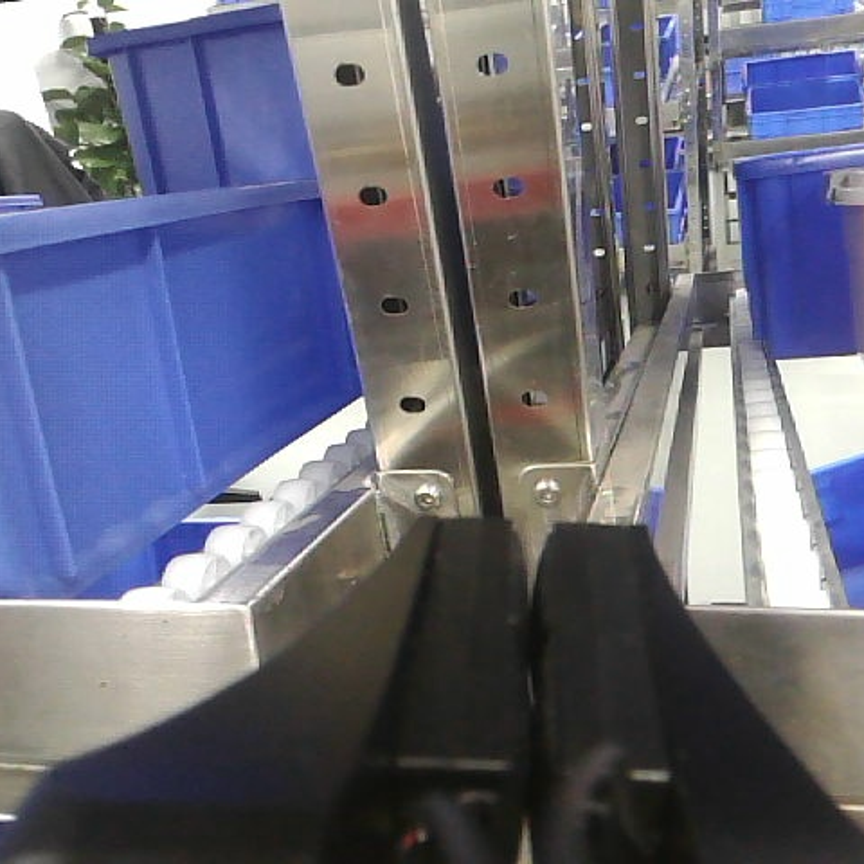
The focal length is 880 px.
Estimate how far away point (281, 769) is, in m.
0.061
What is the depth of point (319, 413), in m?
0.624
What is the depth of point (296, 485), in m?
0.485
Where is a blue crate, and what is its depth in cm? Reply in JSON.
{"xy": [150, 342], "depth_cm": 44.1}
